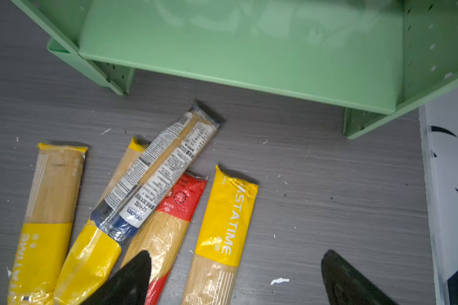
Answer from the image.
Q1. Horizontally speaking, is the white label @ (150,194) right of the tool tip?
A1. Nope

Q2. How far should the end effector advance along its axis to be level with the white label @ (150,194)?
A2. About 0.187 m

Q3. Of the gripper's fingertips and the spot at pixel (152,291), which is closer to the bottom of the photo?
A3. The spot at pixel (152,291)

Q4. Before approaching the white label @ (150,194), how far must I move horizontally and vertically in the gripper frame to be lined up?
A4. Left: 0.149 m; down: 0.102 m

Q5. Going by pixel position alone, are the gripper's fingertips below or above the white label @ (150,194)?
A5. Below

